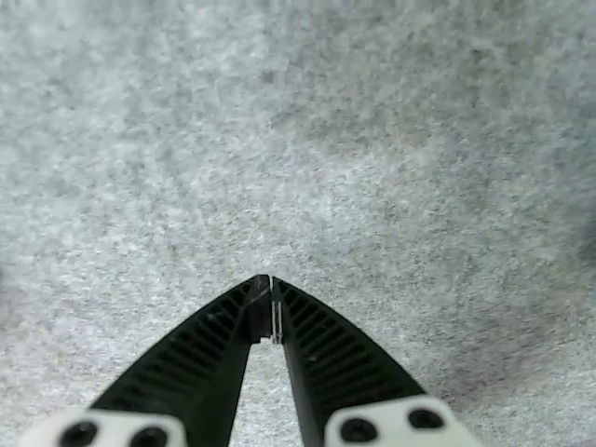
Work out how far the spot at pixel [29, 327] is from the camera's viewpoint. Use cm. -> 19.2cm
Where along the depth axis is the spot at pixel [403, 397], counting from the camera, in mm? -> 81mm
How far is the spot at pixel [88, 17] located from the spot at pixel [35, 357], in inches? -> 6.4in
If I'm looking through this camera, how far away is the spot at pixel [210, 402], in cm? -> 8.2cm
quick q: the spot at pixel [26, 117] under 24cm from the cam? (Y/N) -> Y
